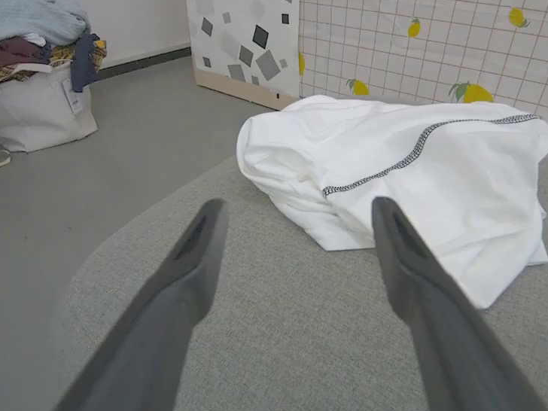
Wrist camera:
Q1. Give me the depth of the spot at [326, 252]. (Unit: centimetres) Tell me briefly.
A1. Measured from the camera, the spot at [326, 252] is 28.5 cm away.

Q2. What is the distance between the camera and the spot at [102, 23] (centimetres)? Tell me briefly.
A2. The distance between the lens and the spot at [102, 23] is 158.9 cm.

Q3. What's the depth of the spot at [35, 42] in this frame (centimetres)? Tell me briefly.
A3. Along the camera's viewing axis, the spot at [35, 42] is 103.6 cm out.

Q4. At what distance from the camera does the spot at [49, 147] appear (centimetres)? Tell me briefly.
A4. Relative to the camera, the spot at [49, 147] sits at a depth of 123.8 cm.

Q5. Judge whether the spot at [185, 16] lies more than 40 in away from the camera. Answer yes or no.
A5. Yes

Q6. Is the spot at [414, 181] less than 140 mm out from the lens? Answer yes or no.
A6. No

